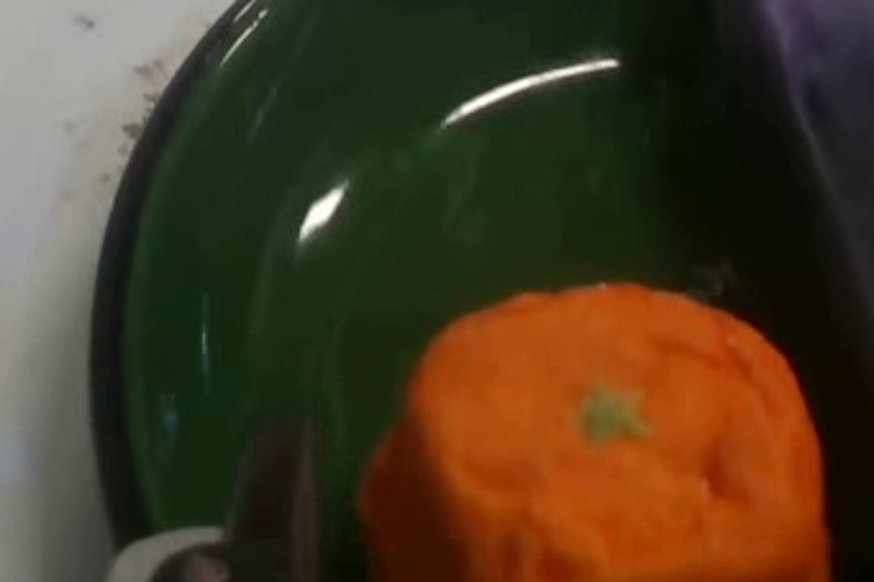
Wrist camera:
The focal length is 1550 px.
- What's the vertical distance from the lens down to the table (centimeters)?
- The camera is 21.7 cm above the table.
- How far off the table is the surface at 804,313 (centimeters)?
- Measured up from the table, the surface at 804,313 is at 2.3 cm.
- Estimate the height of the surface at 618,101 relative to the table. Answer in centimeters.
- Measured up from the table, the surface at 618,101 is at 0.0 cm.
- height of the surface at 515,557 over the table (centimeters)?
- The surface at 515,557 is 4.7 cm above the table.
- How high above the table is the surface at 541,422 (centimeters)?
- Relative to the table, the height of the surface at 541,422 is 4.9 cm.
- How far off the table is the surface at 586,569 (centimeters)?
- Relative to the table, the height of the surface at 586,569 is 4.8 cm.
